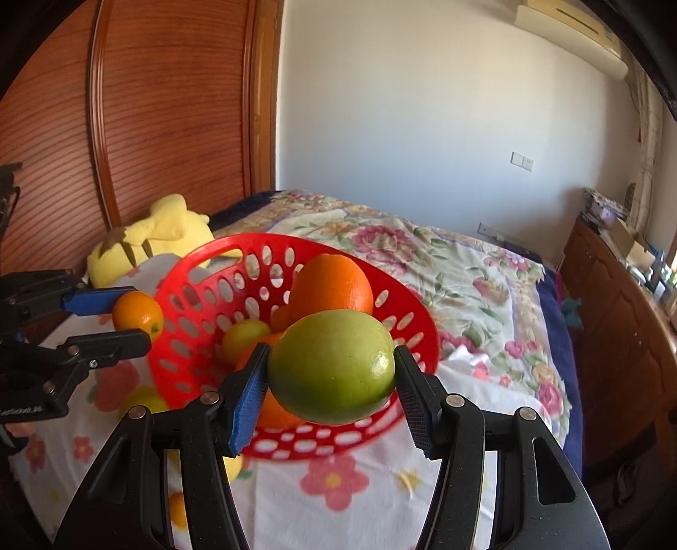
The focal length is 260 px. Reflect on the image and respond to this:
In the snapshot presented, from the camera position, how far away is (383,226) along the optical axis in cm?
112.9

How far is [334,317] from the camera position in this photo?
0.344 ft

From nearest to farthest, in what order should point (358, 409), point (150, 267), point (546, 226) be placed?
point (358, 409), point (150, 267), point (546, 226)

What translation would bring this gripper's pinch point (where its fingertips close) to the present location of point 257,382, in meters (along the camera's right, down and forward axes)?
(-0.030, 0.004, -0.036)

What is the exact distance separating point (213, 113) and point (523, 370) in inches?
54.69

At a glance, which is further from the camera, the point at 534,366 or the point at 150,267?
the point at 534,366

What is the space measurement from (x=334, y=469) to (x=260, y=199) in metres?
1.24

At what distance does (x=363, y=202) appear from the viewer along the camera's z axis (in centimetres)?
204.5

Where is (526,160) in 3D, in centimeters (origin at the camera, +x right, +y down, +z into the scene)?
(132.3, -81.7, 127.1)

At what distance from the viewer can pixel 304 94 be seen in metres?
1.70

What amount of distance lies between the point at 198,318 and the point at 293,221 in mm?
886

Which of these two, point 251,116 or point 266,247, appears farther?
point 251,116

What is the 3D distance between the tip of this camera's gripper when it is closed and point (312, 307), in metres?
0.09

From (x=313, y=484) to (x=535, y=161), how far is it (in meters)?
2.02

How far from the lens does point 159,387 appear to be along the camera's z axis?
0.451 ft

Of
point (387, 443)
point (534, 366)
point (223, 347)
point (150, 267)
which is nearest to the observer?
point (387, 443)

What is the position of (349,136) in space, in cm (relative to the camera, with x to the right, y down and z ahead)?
(12.9, -108.7, 177.1)

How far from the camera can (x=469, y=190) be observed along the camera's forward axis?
1.60 m

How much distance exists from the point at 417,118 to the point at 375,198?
72.5 centimetres

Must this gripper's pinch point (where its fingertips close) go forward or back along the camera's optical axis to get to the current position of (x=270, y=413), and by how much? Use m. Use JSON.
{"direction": "forward", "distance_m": 0.034}

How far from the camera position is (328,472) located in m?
0.18

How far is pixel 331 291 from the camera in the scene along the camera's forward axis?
0.22 m

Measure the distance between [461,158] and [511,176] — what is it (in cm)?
38.8

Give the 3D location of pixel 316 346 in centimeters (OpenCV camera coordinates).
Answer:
(-0.6, 2.5, 9.5)

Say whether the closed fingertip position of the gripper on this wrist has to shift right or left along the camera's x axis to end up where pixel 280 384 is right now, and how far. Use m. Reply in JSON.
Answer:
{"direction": "left", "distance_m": 0.022}

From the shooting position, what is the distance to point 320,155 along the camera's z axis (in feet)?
6.42

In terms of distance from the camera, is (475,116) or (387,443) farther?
(475,116)
